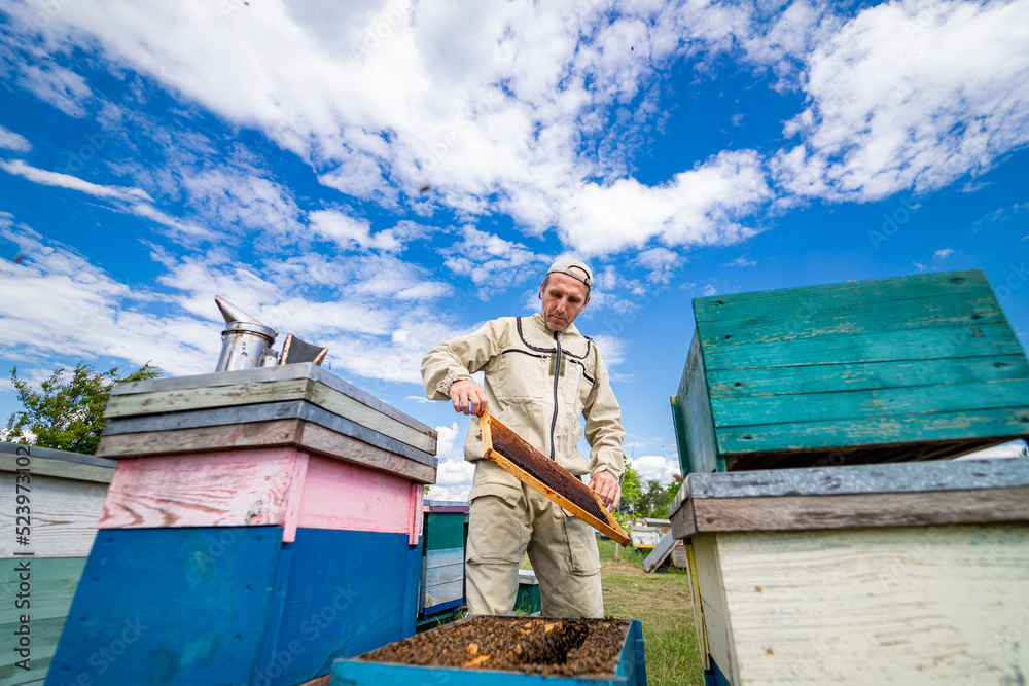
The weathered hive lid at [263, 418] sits 1.18 metres from the camera.
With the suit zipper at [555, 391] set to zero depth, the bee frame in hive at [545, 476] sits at -0.43 metres.
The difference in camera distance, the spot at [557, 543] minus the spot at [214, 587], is 0.67 metres.
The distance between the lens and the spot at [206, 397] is 1.24 metres.
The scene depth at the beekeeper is 1.81 metres.
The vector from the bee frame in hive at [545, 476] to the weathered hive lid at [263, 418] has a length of 0.68 metres.
